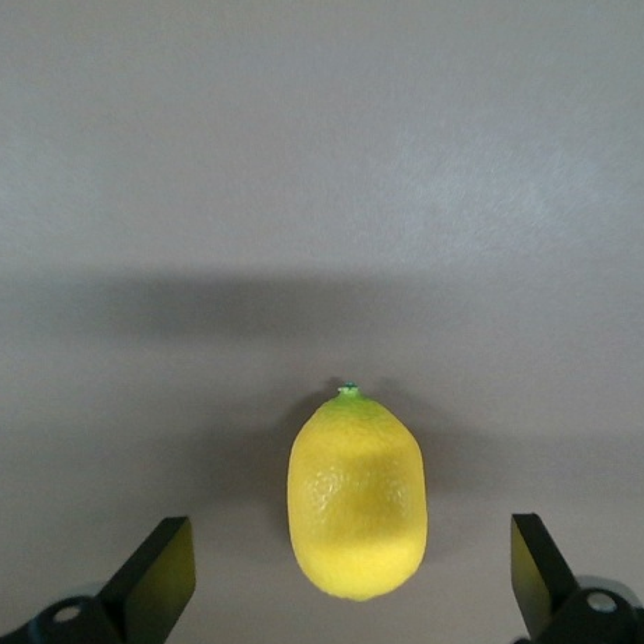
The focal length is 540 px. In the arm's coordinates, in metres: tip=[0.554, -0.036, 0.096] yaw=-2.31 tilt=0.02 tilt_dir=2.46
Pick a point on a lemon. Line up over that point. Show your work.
Lemon: pixel (355, 488)
Going straight down, the gripper lands at: (359, 467)
Gap right in the image ≈ -0.002 m
Gap up in the image ≈ -0.008 m
Image right, in the arm's axes = (cos(yaw), sin(yaw)) = (cos(-2.31), sin(-2.31)) = (-0.674, -0.739)
Image up, in the arm's axes = (-sin(yaw), cos(yaw)) = (0.739, -0.674)
Move = gap right × image right + gap up × image up = -0.002 × (-0.674, -0.739) + (-0.008) × (0.739, -0.674) = (-0.005, 0.007) m
New position = tip + move = (0.554, -0.036) + (-0.005, 0.007) = (0.549, -0.029) m
Distance to move = √((-0.005)² + 0.007²) = 0.009 m
Lined up before moving (within 0.02 m)? 0.009 < 0.02, so yes
